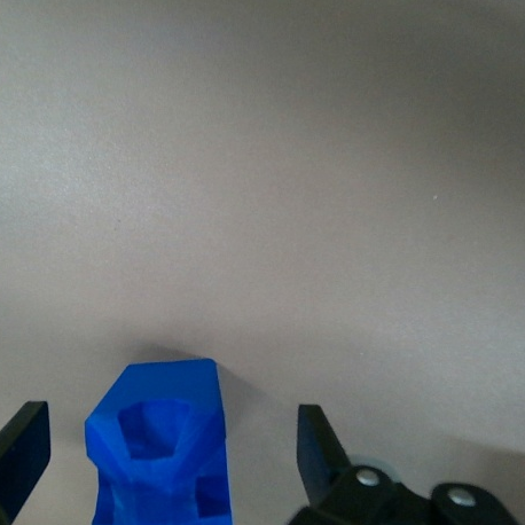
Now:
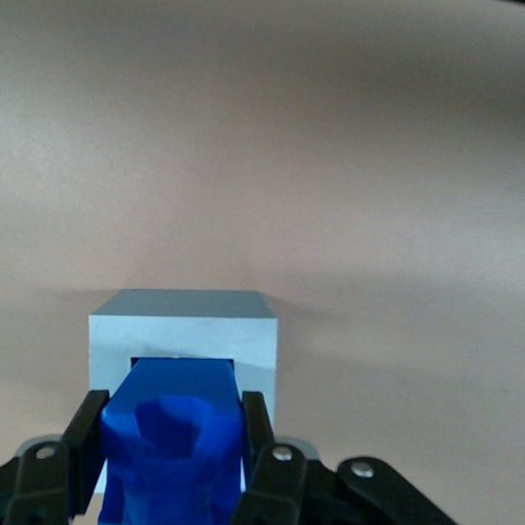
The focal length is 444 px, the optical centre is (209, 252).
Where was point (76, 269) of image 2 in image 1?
[512, 426]
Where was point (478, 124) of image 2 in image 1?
out of view
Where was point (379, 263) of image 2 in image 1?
out of view
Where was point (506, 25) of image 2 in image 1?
out of view
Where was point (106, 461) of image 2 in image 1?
on the gripper
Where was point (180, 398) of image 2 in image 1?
moved
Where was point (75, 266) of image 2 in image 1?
[511, 422]
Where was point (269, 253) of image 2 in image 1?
out of view
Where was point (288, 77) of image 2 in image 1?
out of view
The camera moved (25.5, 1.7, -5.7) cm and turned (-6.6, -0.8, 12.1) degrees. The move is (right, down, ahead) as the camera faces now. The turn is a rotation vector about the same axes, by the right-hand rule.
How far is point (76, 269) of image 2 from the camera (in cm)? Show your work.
Same point in image 1: (512, 426)
Lens distortion: small
With the camera's turn undone = (512, 426) rotated by (6.6, 0.8, -12.1) degrees = (536, 306)
Shift in x = 536 - 76 = 460 px
Pixels from centre = 536 - 209 = 327 px
Depth = (focal length * move right - pixels from centre * move ahead) / shift = (444 * 25.5 - 327 * (-5.7)) / 460 = (11322 - (-1863.9)) / 460 = 13185.9 / 460 = 28.7 cm
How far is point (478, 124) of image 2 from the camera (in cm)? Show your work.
Same point in image 1: out of view, so can't triangulate
Estimated depth: about 27.9 cm
